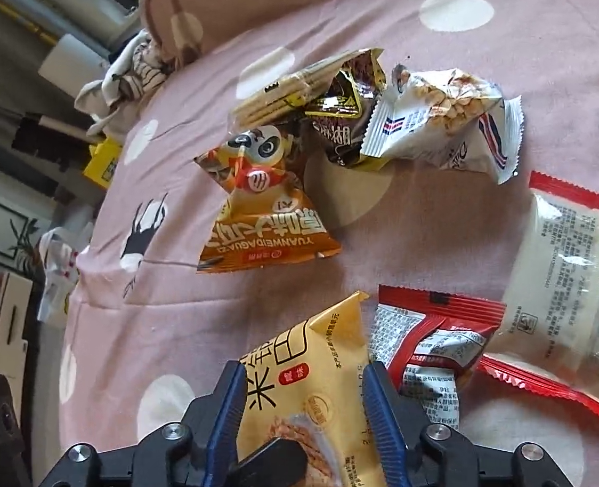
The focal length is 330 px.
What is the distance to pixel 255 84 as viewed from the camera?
0.308 meters

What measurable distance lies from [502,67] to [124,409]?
0.382 meters

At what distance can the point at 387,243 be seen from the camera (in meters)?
0.167

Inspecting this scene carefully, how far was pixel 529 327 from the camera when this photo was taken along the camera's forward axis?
0.104 m

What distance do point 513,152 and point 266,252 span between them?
0.138 metres

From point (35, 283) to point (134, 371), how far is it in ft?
6.942

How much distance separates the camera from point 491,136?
128 mm

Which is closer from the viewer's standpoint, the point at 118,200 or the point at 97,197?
the point at 118,200

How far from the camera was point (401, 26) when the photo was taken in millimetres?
238

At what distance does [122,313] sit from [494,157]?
29.7 cm

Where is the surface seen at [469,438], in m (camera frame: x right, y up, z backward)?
(0.070, -0.077, -0.104)

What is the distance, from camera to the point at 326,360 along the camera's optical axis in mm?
116

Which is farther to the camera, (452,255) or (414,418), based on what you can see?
(452,255)

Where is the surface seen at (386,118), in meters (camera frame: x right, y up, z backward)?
(0.041, 0.062, -0.149)

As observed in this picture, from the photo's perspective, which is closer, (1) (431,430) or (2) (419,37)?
(1) (431,430)

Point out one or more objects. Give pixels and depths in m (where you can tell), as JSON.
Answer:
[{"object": "red-and-white packet", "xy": [434, 340], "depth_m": 0.112}, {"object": "clear red-ended packet", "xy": [577, 294]}, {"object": "yellow snack packet", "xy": [306, 417], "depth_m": 0.110}]

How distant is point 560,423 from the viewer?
0.085m

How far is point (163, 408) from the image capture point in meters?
0.197
